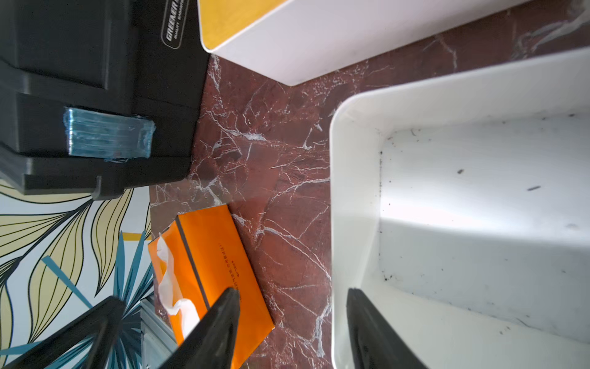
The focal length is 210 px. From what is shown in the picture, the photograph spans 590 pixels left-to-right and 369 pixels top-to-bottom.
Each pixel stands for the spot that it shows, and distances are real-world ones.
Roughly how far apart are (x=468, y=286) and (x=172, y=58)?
0.349m

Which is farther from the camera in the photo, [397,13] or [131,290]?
[131,290]

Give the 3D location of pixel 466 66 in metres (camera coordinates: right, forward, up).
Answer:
(0.118, 0.139, 0.071)

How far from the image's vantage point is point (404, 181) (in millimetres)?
163

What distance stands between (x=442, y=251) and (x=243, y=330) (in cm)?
19.7

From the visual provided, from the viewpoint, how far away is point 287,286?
0.238 meters

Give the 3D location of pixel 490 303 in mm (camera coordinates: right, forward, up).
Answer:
(136, 140, -77)

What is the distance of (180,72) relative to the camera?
260 mm

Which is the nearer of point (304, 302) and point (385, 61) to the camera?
point (385, 61)

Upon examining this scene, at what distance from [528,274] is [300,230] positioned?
0.544ft

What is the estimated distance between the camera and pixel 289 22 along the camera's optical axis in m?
0.118

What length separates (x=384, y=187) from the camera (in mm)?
172

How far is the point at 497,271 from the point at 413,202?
0.063 meters

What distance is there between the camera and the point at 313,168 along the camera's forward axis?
20.8 cm

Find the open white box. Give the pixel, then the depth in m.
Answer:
[351,105], 0.095 m

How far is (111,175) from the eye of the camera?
238 mm

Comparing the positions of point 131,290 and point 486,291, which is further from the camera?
point 131,290

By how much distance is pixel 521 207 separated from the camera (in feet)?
0.421
